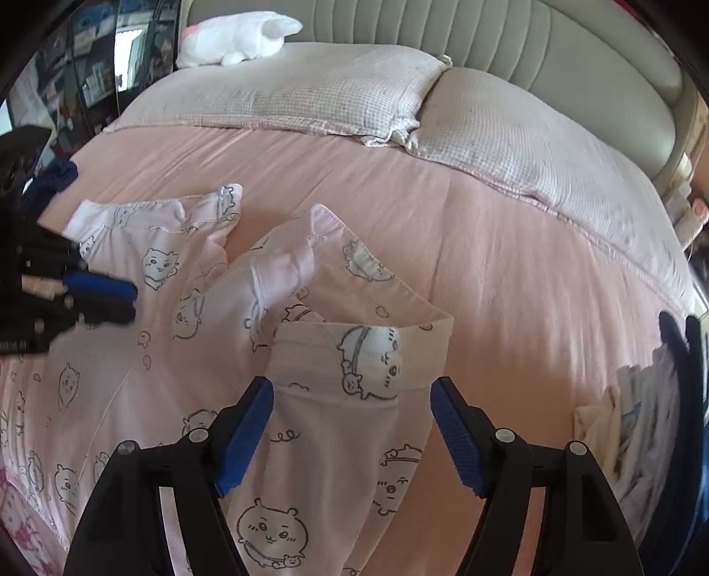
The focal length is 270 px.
In camera coordinates, pixel (206, 438) has a depth of 6.2 centimeters.
The estimated distance from pixel (230, 339) to pixel (216, 469) is 9.4 centimeters.
The image puts pixel (245, 410) at a depth of 7.7 centimeters.
Along the optical axis, pixel (230, 339) is offset behind pixel (216, 469) by 8.5 centimeters.
The direct distance between pixel (245, 410) and pixel (243, 443) works out to 1.2 centimeters.
Seen from the camera, pixel (243, 443) lies at a depth of 6.8 centimeters.
